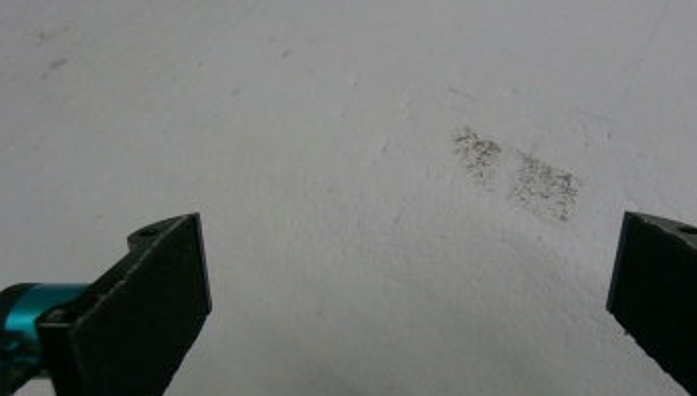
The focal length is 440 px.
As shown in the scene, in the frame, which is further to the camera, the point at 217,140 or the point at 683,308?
the point at 217,140

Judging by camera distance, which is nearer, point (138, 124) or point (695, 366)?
point (695, 366)

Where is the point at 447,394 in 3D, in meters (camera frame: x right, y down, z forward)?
(0.029, 0.057, 0.125)

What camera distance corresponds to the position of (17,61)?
24.8cm

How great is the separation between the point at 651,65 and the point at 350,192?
13.9 cm

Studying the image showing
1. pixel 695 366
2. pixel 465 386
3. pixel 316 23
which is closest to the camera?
pixel 695 366

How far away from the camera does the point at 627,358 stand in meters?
0.123

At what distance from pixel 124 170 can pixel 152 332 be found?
0.139 m

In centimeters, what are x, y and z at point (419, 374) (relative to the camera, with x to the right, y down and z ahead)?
(2.1, 5.3, 12.9)

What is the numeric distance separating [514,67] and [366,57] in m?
0.067

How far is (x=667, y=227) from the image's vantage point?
0.082 meters

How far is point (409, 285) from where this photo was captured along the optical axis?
0.145 m

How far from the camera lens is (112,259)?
16.7 centimetres

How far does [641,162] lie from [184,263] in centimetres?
15.9

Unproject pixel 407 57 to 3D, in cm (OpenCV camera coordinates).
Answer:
(2.7, -6.5, 20.6)

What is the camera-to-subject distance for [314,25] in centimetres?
22.9

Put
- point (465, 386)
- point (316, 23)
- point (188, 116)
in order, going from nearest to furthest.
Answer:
point (465, 386) < point (188, 116) < point (316, 23)

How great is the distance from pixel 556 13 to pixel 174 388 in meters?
0.227

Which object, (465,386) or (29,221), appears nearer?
(465,386)

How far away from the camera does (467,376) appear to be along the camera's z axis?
127mm

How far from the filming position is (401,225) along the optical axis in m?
0.158

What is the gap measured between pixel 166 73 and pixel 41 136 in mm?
64

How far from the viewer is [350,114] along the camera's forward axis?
0.191 m
